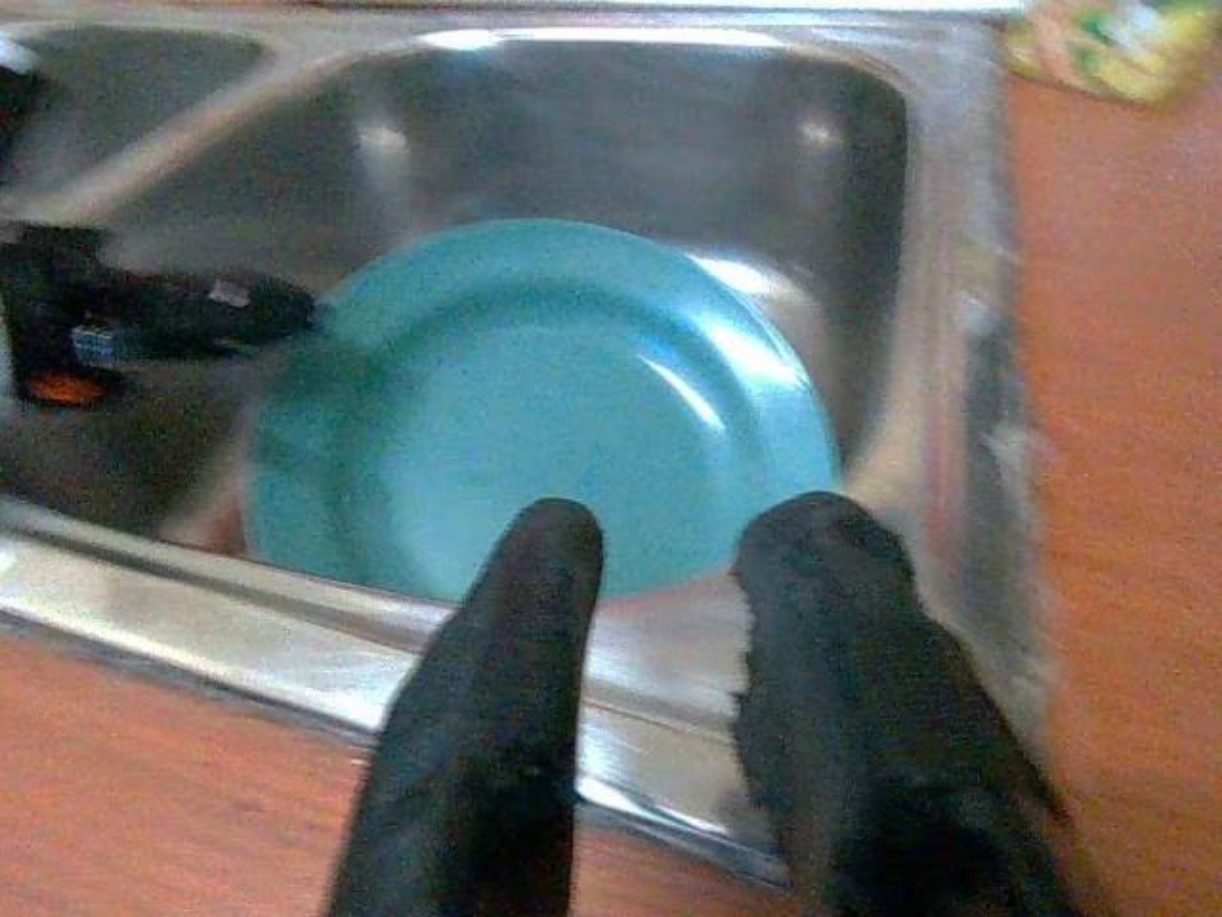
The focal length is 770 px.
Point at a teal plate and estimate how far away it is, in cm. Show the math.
Pixel: (547, 409)
Edges: (257, 418), (816, 399)
Apparent span = √((816 − 257)² + (418 − 399)²) = 559 px
True span ≈ 21.9 cm
Distance from the camera = focal length × true span ÷ apparent span = 770 × 21.9 ÷ 559 = 30.2 cm
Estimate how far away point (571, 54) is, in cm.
42.9
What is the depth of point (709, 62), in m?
0.41
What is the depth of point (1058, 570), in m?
0.17
